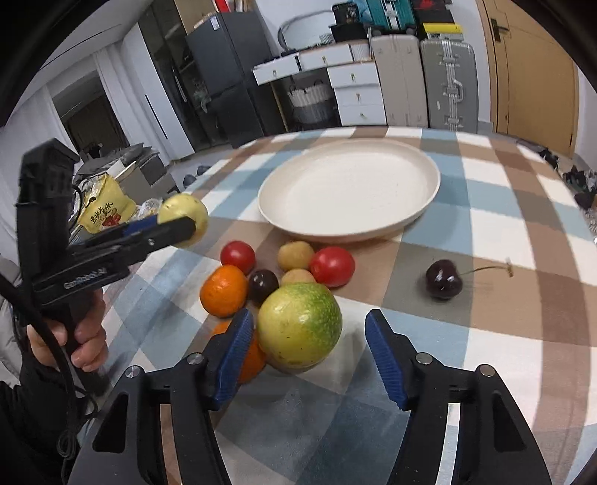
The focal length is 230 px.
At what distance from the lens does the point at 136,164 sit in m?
1.464

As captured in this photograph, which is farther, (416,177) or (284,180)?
(284,180)

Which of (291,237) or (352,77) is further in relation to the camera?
(352,77)

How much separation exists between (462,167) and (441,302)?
247 millimetres

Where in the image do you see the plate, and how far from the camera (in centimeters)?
(349,193), 28.4 centimeters

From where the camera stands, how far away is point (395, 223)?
0.617ft

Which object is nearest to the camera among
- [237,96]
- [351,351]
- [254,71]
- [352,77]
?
[351,351]

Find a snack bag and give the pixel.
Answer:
(106, 209)

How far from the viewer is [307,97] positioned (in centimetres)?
187.1

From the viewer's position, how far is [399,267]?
194mm

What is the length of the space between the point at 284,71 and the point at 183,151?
106.74 inches

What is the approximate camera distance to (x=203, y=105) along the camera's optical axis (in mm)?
2611

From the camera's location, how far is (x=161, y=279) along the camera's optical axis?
0.275m

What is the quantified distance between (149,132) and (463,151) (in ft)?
15.571

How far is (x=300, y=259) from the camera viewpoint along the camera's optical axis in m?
0.200

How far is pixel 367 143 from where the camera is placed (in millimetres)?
331

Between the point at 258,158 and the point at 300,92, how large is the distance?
1967 mm

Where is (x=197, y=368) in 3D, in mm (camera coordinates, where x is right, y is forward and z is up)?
(-41, 69, -40)

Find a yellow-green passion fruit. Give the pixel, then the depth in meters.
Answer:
[300,330], 0.125 meters

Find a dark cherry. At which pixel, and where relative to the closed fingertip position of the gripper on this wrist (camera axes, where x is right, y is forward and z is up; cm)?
(263, 285), offset (-4.0, 6.1, 1.4)

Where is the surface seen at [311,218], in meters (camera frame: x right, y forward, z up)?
(0.002, 0.269, 0.047)
